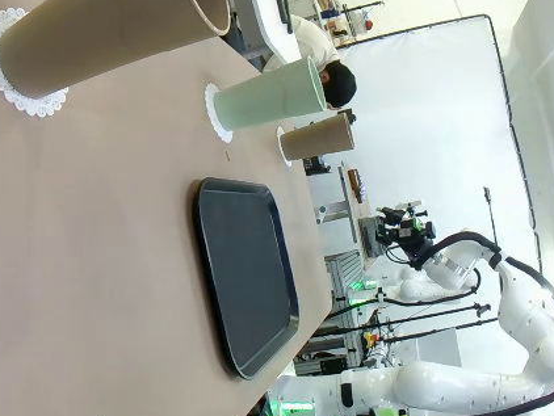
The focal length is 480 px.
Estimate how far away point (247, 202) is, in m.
0.765
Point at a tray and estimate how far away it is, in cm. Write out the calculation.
Location: (247, 274)
Edge pixels: (226, 180), (267, 362)
Size in pixels = √((267 − 226)² + (362 − 180)²) = 187 px
Actual size ≈ 26.9 cm
Depth = focal length × actual size / size in pixels = 480 × 26.9 / 187 = 69.0 cm
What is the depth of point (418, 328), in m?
2.716
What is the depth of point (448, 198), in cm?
284.1
